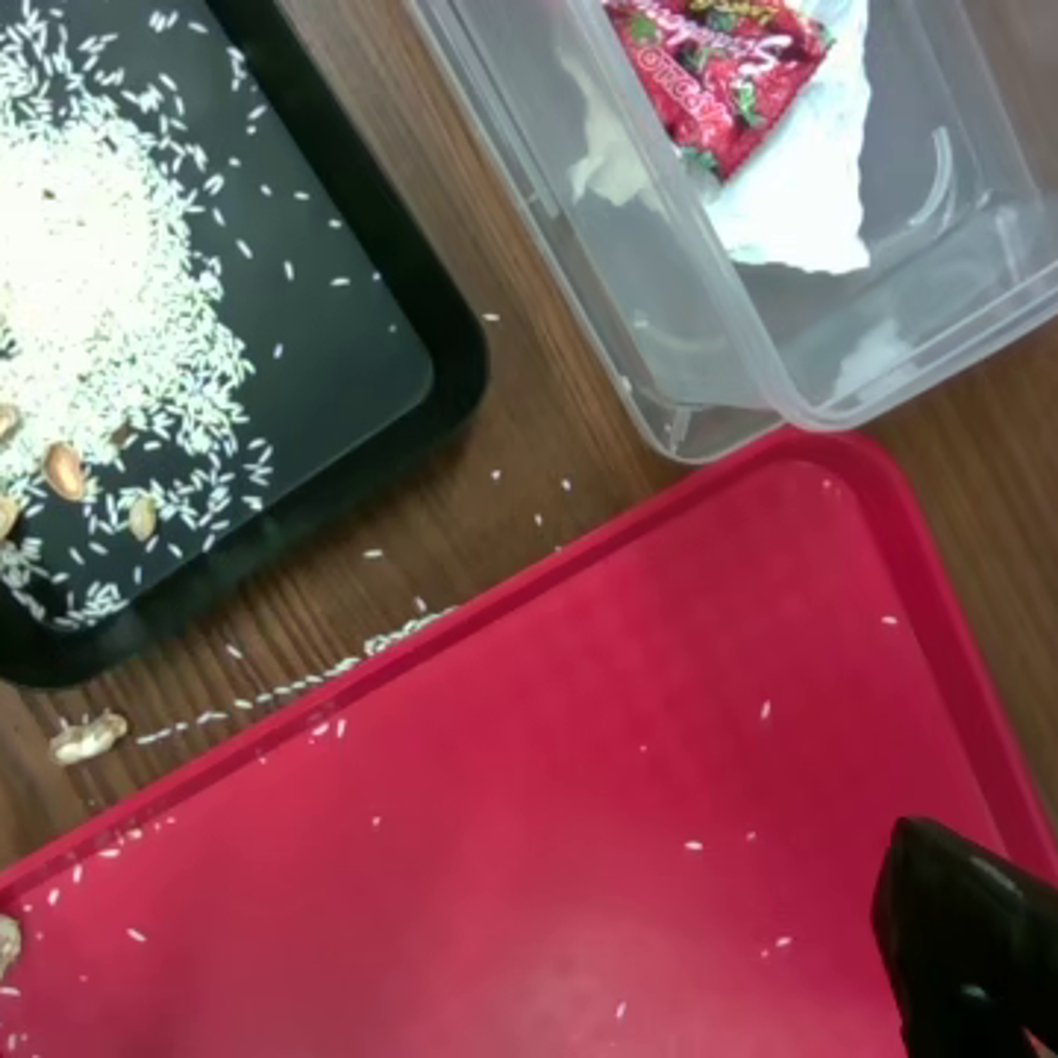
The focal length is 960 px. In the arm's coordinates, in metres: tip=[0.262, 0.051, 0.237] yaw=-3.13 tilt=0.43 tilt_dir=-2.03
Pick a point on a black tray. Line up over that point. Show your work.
Black tray: at (39, 656)
Going straight down, the gripper lands at: (276, 572)
Offset right in the image ~ -0.080 m
Offset up in the image ~ -0.028 m
Image right, in the arm's axes = (cos(yaw), sin(yaw)) = (cos(-3.13), sin(-3.13)) = (-1.000, -0.012)
Image up, in the arm's axes = (-sin(yaw), cos(yaw)) = (0.012, -1.000)
Move = offset right * image right + offset up * image up = -0.080 * (-1.000, -0.012) + (-0.028) * (0.012, -1.000) = (0.080, 0.029) m
Target = tip + move = (0.262, 0.051) + (0.080, 0.029) = (0.342, 0.080) m
Length of the move = sqrt(0.080**2 + 0.029**2) = 0.085 m
Already lined up (within 0.02 m)? 0.085 >= 0.02, so no
